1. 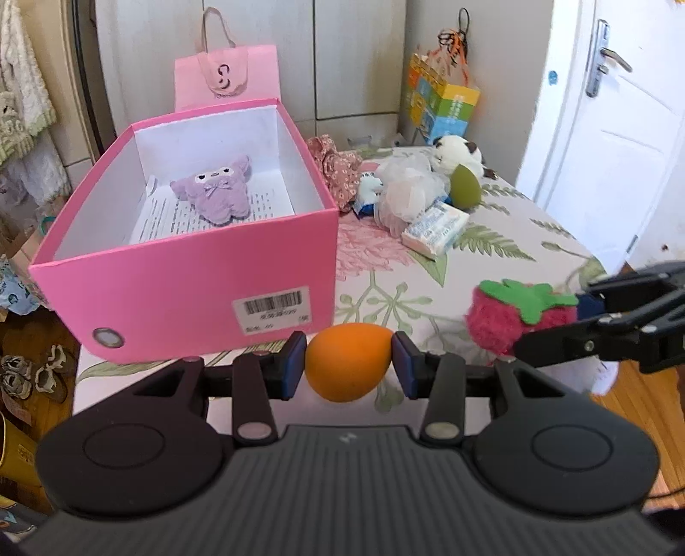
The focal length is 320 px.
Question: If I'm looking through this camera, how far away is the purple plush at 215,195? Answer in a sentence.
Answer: The estimated depth of the purple plush at 215,195 from the camera is 32.4 cm.

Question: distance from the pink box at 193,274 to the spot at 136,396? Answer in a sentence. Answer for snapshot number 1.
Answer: The vector from the pink box at 193,274 to the spot at 136,396 has a length of 11.1 cm.

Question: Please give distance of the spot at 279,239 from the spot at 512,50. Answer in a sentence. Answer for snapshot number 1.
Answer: The direct distance between the spot at 279,239 and the spot at 512,50 works out to 76.3 cm.

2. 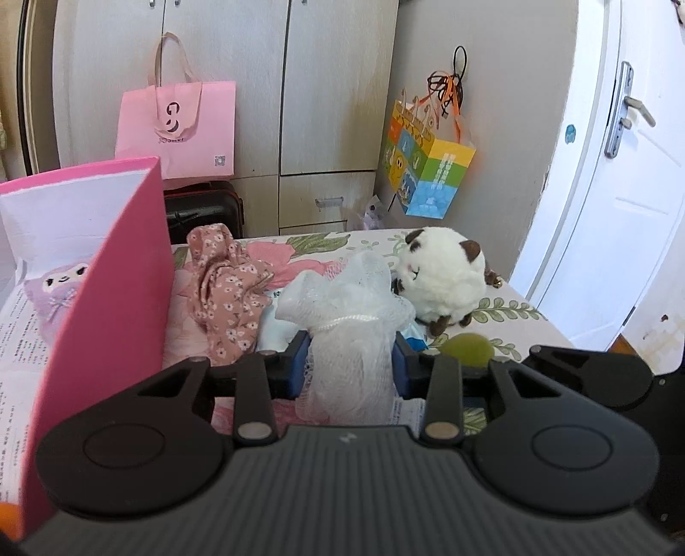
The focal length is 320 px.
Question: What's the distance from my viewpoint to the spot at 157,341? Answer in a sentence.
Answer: Relative to the camera, the spot at 157,341 sits at a depth of 18.0 cm.

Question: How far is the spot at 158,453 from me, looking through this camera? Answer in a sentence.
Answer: Measured from the camera, the spot at 158,453 is 4.5 cm away.

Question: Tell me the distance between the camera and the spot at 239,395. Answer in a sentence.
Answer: The spot at 239,395 lies at roughly 7.5 cm from the camera.

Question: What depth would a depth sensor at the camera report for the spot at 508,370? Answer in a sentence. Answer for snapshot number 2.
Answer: The estimated depth of the spot at 508,370 from the camera is 8.5 cm.

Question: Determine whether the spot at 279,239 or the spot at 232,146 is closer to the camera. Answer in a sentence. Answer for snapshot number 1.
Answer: Between the spot at 279,239 and the spot at 232,146, the one that comes first in depth is the spot at 279,239.

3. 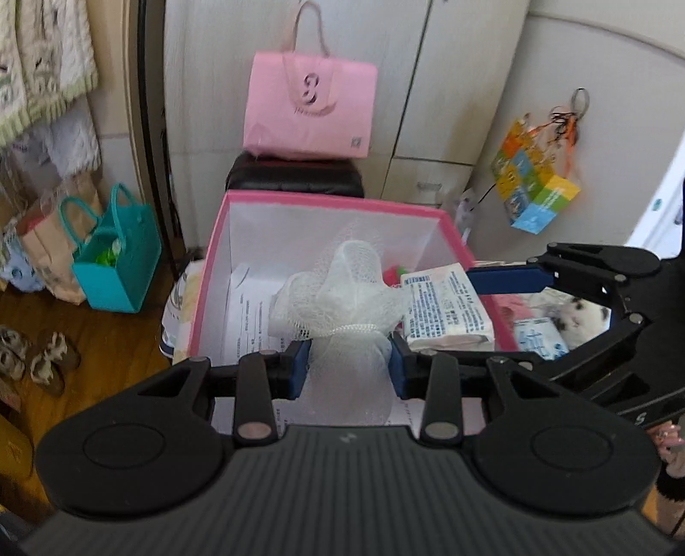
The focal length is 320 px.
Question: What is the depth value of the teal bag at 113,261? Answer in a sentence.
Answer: The estimated depth of the teal bag at 113,261 from the camera is 69.4 cm.

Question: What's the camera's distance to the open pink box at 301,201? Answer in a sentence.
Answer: The camera is separated from the open pink box at 301,201 by 26.7 cm.

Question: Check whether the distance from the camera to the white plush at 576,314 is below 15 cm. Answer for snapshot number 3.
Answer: nope

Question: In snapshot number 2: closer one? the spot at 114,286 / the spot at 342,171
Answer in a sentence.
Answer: For the spot at 114,286 versus the spot at 342,171, closer to the camera is the spot at 114,286.

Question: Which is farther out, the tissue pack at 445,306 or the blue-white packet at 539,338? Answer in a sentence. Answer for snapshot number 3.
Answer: Between the blue-white packet at 539,338 and the tissue pack at 445,306, the one that lies farther from the camera is the blue-white packet.

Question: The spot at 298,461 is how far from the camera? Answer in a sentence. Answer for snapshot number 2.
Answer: The depth at the spot at 298,461 is 4.9 cm.

